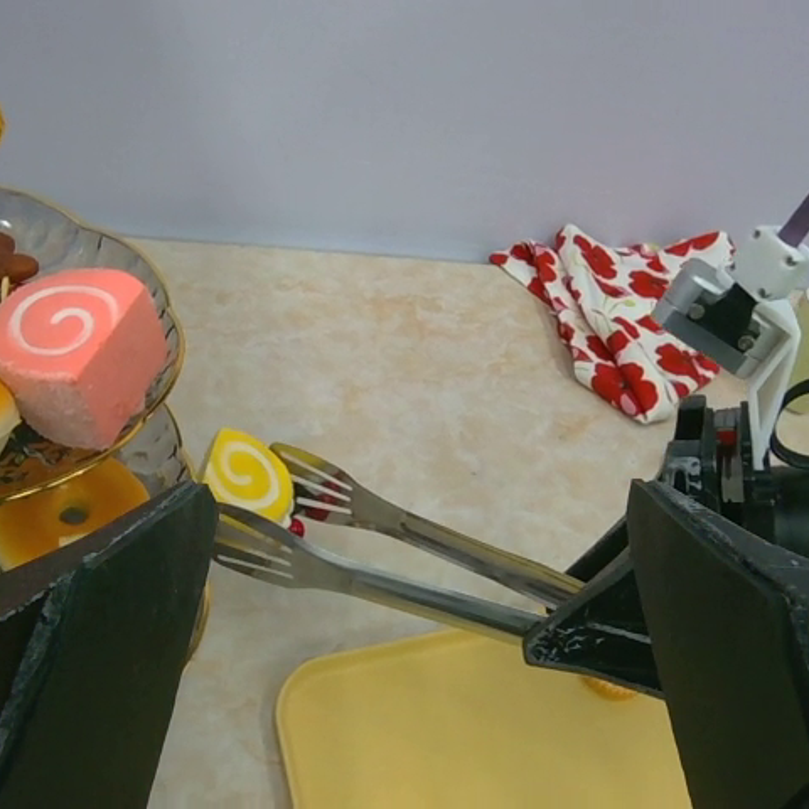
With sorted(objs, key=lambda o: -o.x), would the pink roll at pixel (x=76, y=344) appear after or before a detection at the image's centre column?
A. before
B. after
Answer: B. after
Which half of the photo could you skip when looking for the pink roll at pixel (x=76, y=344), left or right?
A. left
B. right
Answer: B. right
